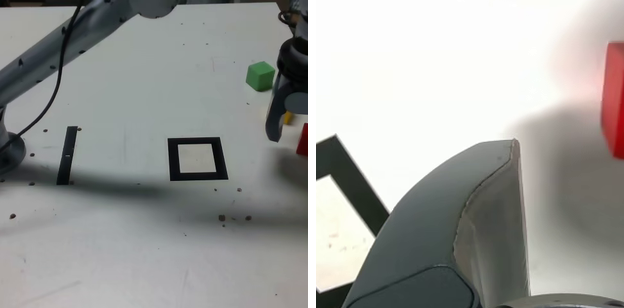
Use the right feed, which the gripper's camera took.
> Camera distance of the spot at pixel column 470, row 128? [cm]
Estimated at 19.6cm.
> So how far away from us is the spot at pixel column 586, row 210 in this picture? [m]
About 0.204m from the camera.
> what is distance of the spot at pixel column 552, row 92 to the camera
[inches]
That's 7.1in.
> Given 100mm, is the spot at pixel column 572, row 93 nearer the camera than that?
nope
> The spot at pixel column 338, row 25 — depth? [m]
It's 0.186m away.
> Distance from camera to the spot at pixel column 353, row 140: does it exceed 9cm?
yep
